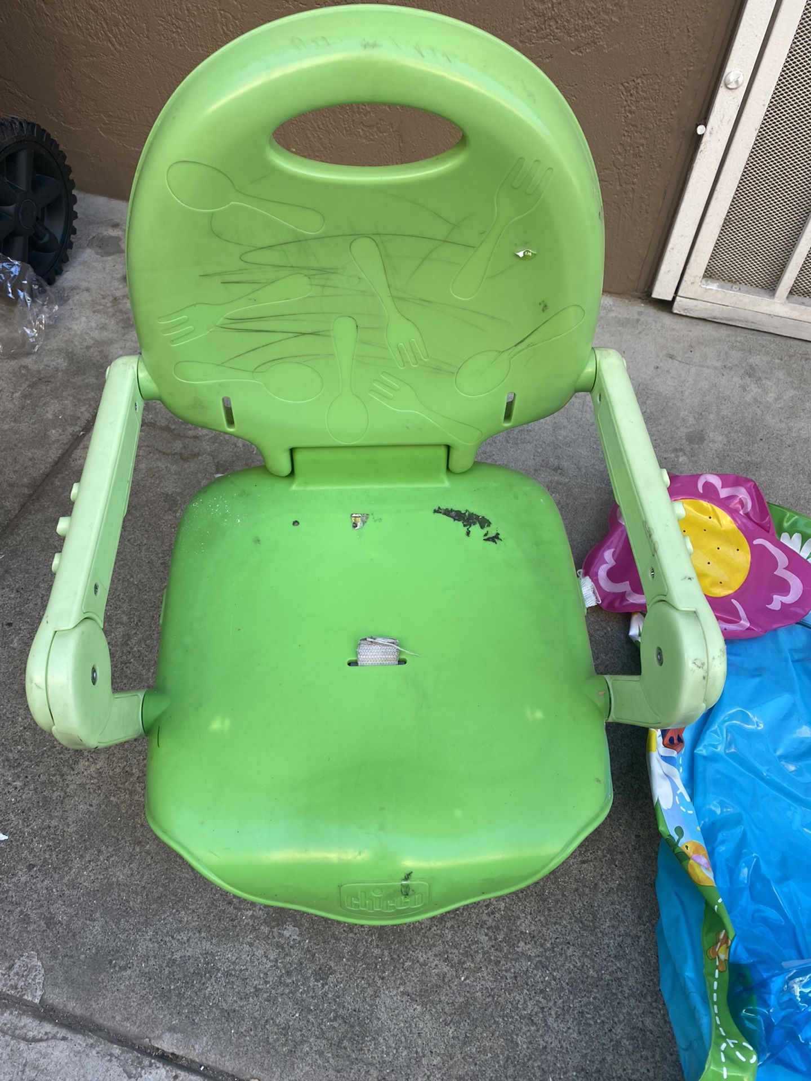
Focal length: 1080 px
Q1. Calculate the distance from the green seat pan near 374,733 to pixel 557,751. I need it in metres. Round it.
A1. Approximately 0.12 metres.

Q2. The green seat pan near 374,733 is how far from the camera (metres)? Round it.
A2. Approximately 0.71 metres.

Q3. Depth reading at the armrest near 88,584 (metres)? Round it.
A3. Approximately 0.63 metres.

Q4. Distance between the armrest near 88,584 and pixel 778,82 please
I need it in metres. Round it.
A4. Approximately 0.84 metres.

